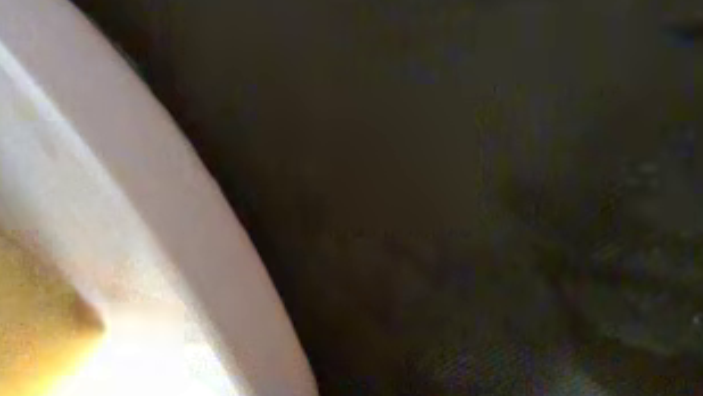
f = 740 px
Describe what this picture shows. A blurry close-up shows part of a pale object with a curved rim on the left, with a yellowish patch and a bright glare at the lower left, against a dark, indistinct background.
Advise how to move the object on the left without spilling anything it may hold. Keep it level and move slowly.
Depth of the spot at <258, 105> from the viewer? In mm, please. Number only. 81
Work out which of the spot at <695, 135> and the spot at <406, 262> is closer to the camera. spot at <695, 135>
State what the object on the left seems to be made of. It seems to be made of a smooth, hard material such as plastic or ceramic.
